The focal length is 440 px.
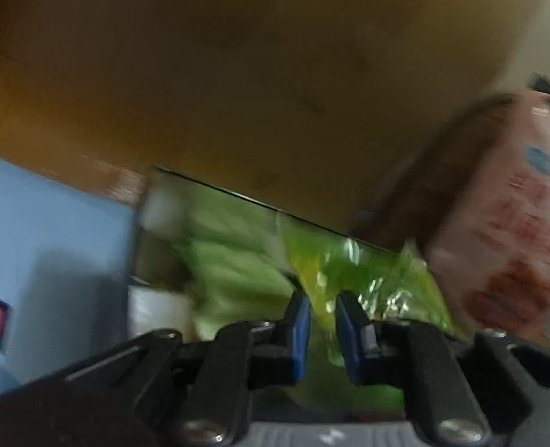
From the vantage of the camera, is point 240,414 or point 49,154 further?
point 49,154

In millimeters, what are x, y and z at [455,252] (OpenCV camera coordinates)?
(157, 26, 357)

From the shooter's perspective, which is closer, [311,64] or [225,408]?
[225,408]

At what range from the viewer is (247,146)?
1.075 feet

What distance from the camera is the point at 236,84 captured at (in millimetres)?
292

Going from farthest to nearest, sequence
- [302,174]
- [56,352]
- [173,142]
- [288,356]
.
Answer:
[302,174]
[173,142]
[56,352]
[288,356]

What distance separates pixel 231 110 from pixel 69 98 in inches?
4.68

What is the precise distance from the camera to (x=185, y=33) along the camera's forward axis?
0.26 metres

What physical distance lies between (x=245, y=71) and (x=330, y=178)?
0.399ft

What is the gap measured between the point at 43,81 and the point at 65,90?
19mm

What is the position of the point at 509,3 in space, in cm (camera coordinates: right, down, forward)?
(16.6, -16.0, 25.1)

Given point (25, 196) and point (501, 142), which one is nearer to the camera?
point (25, 196)

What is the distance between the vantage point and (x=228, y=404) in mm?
69

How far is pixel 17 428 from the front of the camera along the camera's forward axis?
2.22 inches

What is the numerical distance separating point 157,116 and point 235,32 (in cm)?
8.1

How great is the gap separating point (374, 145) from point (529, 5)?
0.561ft

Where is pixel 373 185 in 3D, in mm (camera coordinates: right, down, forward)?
(87, -34, 374)

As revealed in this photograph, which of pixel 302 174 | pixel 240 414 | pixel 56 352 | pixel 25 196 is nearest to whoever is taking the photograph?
pixel 240 414

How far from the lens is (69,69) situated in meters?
0.26

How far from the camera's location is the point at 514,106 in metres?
0.31

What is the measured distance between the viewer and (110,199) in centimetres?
29.5

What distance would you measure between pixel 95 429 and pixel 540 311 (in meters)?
0.42

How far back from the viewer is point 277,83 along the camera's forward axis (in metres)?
0.29
